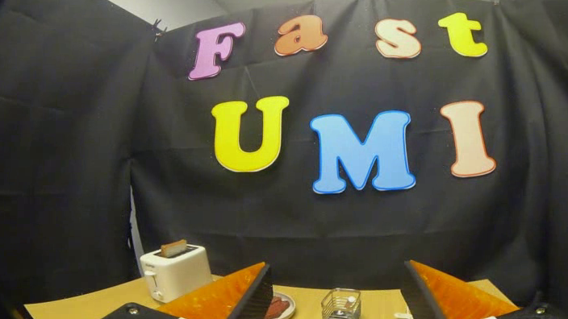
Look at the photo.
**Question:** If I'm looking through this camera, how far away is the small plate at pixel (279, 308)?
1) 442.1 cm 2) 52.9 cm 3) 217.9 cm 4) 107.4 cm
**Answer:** 2

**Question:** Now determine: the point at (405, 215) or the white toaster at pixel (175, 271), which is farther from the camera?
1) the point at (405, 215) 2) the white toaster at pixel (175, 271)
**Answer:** 1

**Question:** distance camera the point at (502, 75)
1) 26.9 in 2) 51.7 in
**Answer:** 1

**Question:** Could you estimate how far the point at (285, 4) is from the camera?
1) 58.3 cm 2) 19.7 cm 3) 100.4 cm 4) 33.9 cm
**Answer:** 3

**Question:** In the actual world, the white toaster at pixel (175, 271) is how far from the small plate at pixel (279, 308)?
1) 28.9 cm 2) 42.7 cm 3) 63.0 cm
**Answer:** 1

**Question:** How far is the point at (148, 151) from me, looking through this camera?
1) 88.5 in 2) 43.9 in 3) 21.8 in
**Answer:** 2

